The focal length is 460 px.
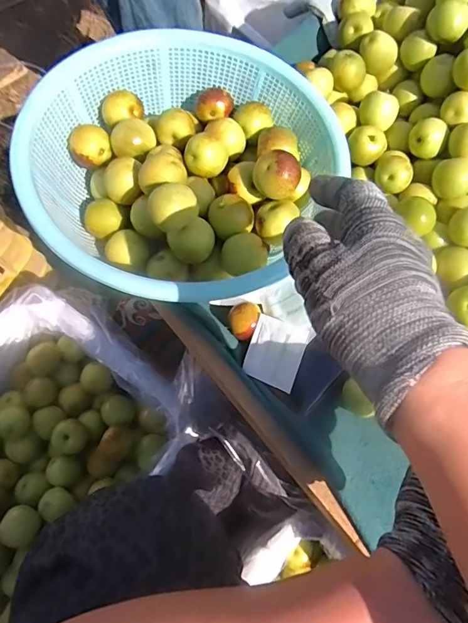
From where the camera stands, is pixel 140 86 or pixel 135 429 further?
pixel 135 429

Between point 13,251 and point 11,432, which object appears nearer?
point 11,432

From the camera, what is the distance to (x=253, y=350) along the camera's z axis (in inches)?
16.11

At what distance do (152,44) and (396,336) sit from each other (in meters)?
0.382

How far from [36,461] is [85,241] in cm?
32.9

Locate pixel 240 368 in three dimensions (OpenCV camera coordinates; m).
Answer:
(0.006, 0.051, 0.411)

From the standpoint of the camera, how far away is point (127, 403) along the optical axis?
60.1cm

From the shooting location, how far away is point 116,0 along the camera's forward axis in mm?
551

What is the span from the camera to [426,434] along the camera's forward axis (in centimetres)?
17.1

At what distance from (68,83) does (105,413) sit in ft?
1.236

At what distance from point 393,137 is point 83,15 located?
873 mm

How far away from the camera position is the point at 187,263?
0.396 meters

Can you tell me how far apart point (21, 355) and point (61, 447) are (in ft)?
0.458

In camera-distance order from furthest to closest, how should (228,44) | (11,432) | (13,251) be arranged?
(13,251) → (11,432) → (228,44)

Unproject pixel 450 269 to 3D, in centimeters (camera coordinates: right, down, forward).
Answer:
(19.8, -3.8, 42.0)

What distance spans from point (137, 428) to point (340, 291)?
46.9cm

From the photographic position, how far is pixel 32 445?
1.904ft

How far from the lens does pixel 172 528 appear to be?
27.9cm

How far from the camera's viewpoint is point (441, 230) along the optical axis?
0.436 m

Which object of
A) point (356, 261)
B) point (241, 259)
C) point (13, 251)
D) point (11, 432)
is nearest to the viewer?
point (356, 261)

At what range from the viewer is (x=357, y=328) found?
0.615 ft

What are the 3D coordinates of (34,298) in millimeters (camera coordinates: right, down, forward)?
(-248, -17, 573)

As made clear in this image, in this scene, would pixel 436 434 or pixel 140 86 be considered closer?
pixel 436 434
